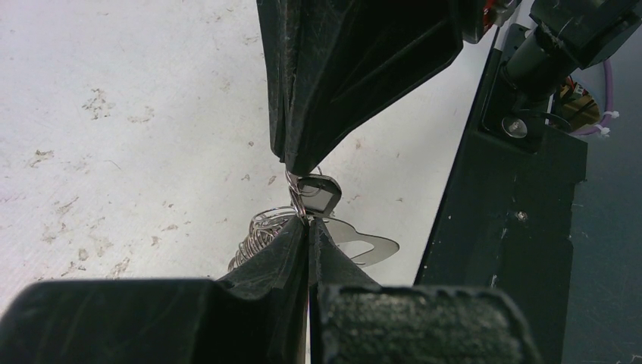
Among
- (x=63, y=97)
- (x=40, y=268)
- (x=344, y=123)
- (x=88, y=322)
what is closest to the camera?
(x=88, y=322)

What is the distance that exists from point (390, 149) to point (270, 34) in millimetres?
253

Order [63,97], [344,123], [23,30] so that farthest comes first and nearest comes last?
[23,30]
[63,97]
[344,123]

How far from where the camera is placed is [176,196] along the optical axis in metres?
0.293

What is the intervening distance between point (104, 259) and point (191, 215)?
0.075m

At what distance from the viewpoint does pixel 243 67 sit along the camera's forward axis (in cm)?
36.6

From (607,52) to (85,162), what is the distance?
499 mm

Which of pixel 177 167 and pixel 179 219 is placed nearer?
pixel 179 219

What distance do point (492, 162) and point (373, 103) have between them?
281 mm

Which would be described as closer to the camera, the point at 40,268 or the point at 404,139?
the point at 40,268

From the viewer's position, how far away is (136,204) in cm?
28.6

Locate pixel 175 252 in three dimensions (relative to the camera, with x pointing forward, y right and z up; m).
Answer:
(0.273, -0.122, -0.059)

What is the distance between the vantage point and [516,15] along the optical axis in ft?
1.516

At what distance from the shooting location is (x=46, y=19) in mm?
359

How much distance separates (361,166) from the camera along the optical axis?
331 millimetres

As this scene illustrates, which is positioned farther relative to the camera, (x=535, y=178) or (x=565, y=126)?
(x=565, y=126)

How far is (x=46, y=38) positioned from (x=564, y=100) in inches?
23.98

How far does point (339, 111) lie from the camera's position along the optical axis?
11.9 centimetres

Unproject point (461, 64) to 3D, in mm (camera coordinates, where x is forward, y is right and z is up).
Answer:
(415, 178, 149)

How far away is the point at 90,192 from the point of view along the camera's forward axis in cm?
28.5

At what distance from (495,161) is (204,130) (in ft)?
1.009

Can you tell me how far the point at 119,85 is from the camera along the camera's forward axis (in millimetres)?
335

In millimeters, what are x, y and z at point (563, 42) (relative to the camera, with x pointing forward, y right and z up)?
(314, 233, 134)
